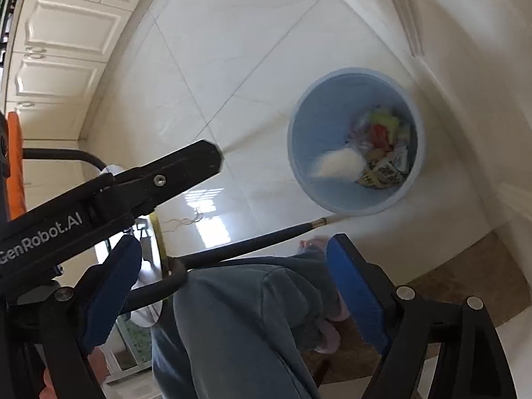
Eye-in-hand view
Input: Quick one: is the white wad under 4 cm wide? Yes or no?
Output: No
Input: What distance separates the white wad from the camera? A rough figure will do. Tell me briefly.
Output: The distance between the lens and the white wad is 60 cm.
